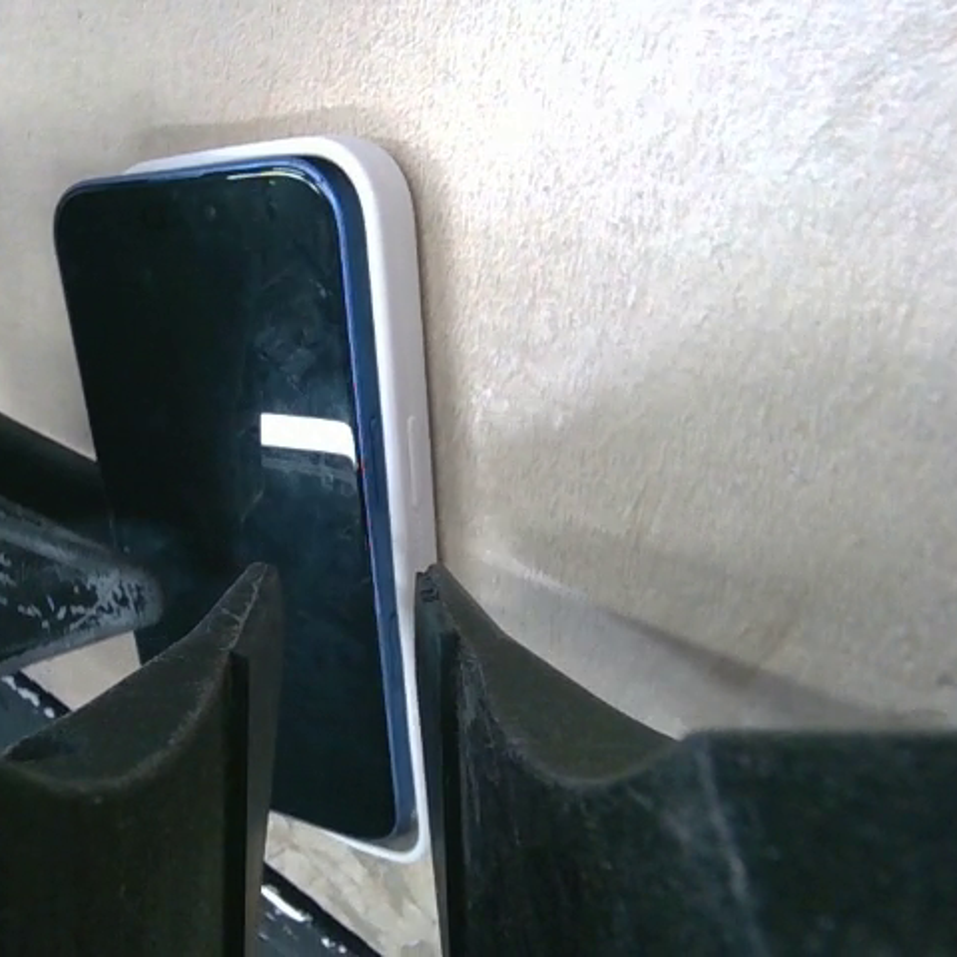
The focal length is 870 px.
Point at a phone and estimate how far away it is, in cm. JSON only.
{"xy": [214, 270], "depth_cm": 16.1}
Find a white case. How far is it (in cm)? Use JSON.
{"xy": [349, 154], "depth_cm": 14.1}
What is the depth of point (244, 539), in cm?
18.0
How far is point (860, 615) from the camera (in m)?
0.122
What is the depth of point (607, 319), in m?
0.133
